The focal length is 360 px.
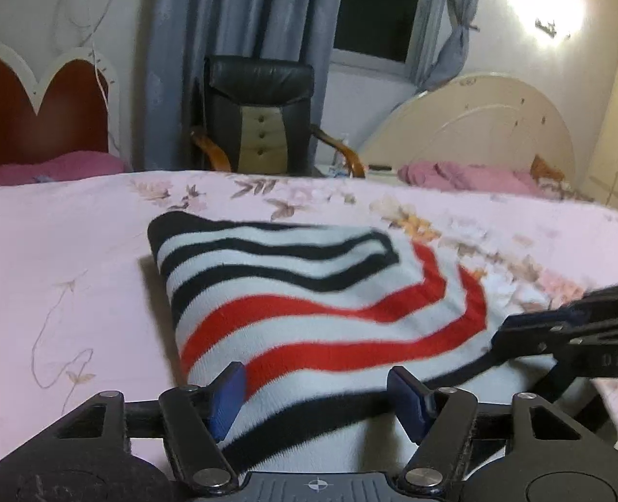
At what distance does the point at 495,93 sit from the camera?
1770 millimetres

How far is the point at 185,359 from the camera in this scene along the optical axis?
0.169 meters

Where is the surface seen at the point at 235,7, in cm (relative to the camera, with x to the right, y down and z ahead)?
(-29.4, -98.4, 119.5)

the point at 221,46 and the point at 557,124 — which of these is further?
the point at 557,124

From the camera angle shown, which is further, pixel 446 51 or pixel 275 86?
pixel 446 51

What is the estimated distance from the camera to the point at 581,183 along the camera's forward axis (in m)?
2.414

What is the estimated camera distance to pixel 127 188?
0.407 meters

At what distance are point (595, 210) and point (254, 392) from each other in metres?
1.024

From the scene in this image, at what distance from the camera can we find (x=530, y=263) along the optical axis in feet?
1.362

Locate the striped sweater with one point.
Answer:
(318, 300)

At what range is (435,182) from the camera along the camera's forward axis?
5.724 ft

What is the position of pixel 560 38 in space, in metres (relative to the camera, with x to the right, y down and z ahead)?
(1.649, -1.486, 1.682)

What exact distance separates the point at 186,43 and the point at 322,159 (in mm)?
863

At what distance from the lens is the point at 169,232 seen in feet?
0.794

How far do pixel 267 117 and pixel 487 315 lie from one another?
49.87 inches

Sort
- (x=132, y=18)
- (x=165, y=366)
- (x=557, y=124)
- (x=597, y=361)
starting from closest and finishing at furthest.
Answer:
(x=597, y=361) < (x=165, y=366) < (x=132, y=18) < (x=557, y=124)

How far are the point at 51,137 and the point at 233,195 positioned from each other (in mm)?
1331

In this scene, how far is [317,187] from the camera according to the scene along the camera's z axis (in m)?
0.477
